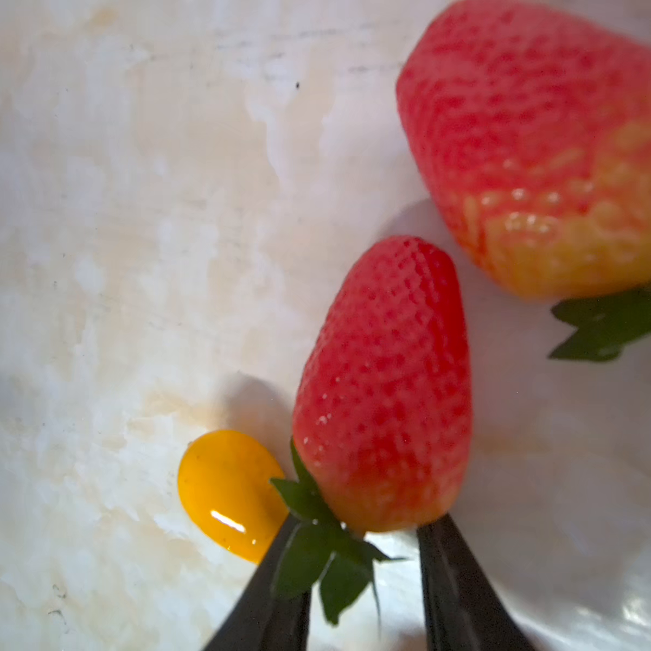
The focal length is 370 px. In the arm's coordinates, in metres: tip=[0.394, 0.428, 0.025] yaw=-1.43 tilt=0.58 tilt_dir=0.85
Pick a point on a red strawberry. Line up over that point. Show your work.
Red strawberry: pixel (562, 125)
Where the gripper would land: (370, 523)
Gap right in the image: about 0.041 m
Gap up in the image: about 0.079 m
Image right, in the arm's axes = (cos(yaw), sin(yaw)) = (cos(-1.43), sin(-1.43)) = (0.140, -0.990)
Image up, in the arm's axes = (-sin(yaw), cos(yaw)) = (0.990, 0.140)
Move = gap right * image right + gap up * image up = 0.041 * (0.140, -0.990) + 0.079 * (0.990, 0.140) = (0.084, -0.030) m
New position = tip + move = (0.394, 0.428) + (0.084, -0.030) = (0.478, 0.398) m
Length of the move = sqrt(0.084^2 + (-0.030)^2) = 0.089 m
Lined up already (within 0.02 m)? 0.089 >= 0.02, so no
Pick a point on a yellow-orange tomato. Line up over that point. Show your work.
Yellow-orange tomato: pixel (229, 496)
Where the gripper would land: (370, 523)
Gap right in the image: about -0.036 m
Gap up in the image: about 0.004 m
Image right, in the arm's axes = (cos(yaw), sin(yaw)) = (cos(-1.43), sin(-1.43)) = (0.140, -0.990)
Image up, in the arm's axes = (-sin(yaw), cos(yaw)) = (0.990, 0.140)
Move = gap right * image right + gap up * image up = -0.036 * (0.140, -0.990) + 0.004 * (0.990, 0.140) = (-0.001, 0.036) m
New position = tip + move = (0.394, 0.428) + (-0.001, 0.036) = (0.393, 0.464) m
Length of the move = sqrt((-0.001)^2 + 0.036^2) = 0.036 m
Lined up already (within 0.02 m)? 0.036 >= 0.02, so no
